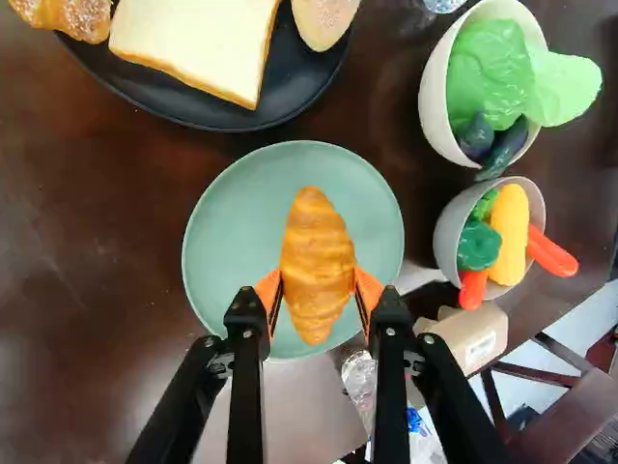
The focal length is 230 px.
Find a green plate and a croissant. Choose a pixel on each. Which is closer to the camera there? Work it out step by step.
Green plate: pixel (237, 221), depth ≈ 24.2 cm
Croissant: pixel (319, 260), depth ≈ 16.6 cm
Comparison: 16.6 < 24.2
Answer: croissant
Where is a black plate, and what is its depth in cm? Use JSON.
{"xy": [299, 72], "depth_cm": 22.5}
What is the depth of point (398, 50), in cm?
26.5
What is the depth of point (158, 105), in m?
0.193
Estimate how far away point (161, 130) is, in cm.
20.7
